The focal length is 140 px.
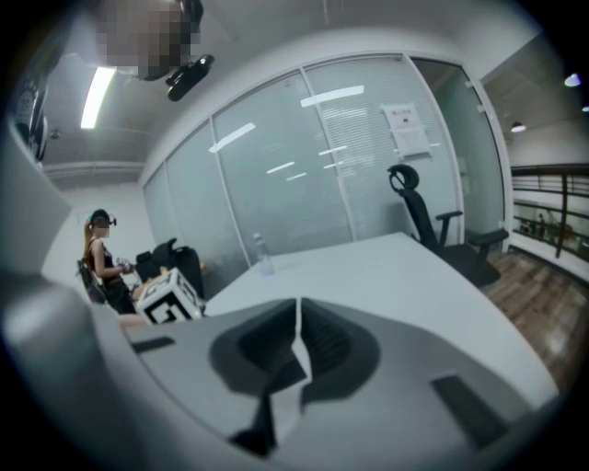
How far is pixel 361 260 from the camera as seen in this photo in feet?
1.936

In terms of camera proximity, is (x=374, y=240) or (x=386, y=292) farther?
(x=374, y=240)

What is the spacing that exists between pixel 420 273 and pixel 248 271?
2.895ft

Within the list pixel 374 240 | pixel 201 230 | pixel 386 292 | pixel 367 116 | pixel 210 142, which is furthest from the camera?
pixel 201 230

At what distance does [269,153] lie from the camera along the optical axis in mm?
1132

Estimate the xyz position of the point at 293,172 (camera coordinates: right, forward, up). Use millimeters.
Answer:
(-32, 1123, 520)

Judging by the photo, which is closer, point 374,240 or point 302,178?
point 374,240

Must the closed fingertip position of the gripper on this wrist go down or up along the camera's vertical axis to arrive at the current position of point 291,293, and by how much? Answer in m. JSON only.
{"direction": "down", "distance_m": 0.181}

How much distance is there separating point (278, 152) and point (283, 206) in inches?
19.25

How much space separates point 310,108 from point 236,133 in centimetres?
75.9

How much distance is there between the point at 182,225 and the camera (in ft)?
5.423

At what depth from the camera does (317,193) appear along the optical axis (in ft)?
3.649

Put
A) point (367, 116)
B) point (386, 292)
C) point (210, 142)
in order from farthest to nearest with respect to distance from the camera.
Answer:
1. point (210, 142)
2. point (367, 116)
3. point (386, 292)

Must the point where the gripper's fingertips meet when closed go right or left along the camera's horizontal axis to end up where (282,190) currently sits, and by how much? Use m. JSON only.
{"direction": "left", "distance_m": 0.115}

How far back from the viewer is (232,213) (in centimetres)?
136.8

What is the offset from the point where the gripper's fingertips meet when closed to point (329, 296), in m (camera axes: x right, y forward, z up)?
(0.113, 0.322, -0.157)

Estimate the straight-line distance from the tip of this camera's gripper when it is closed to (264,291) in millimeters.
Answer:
529

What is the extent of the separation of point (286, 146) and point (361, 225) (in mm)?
925

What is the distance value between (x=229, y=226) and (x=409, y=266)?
1536 millimetres

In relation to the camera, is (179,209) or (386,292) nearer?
(386,292)

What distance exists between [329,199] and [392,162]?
23.79 inches

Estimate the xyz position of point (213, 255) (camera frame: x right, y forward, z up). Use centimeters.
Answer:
(-105.1, 159.1, -27.9)

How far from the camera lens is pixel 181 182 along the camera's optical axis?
4.900ft

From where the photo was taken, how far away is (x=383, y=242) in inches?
27.16

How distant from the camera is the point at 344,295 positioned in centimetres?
40.7

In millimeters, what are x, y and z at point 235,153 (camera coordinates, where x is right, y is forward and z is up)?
(-623, 1216, 811)

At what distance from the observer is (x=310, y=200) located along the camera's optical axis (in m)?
1.140
